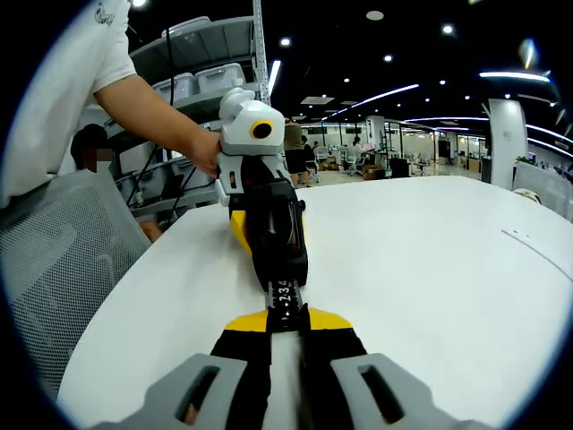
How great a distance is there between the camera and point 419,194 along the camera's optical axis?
37.8 cm

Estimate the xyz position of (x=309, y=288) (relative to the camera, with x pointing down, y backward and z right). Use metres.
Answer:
(0.057, -0.155, 0.017)

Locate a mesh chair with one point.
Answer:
(62,270)

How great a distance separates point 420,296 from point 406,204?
0.257 m

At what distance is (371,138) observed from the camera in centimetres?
509.1

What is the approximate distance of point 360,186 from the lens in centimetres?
50.2

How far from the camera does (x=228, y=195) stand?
0.201 metres

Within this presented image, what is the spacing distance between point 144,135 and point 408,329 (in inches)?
16.36

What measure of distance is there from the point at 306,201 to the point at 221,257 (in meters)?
0.247

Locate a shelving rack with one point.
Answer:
(193, 68)

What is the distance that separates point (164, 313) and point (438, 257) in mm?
278

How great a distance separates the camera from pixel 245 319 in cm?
9.2

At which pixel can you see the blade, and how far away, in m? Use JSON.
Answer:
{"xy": [282, 300], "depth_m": 0.126}

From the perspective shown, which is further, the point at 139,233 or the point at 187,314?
the point at 139,233

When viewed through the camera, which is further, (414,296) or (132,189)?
(132,189)

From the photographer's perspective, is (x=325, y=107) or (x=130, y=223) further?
(x=325, y=107)

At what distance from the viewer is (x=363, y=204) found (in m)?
0.348

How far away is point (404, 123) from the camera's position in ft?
15.830

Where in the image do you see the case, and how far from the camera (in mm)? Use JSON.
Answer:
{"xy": [277, 229], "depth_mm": 145}

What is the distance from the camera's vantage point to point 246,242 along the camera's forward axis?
185 millimetres

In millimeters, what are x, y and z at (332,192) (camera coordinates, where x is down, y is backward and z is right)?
(-75, -473, 110)
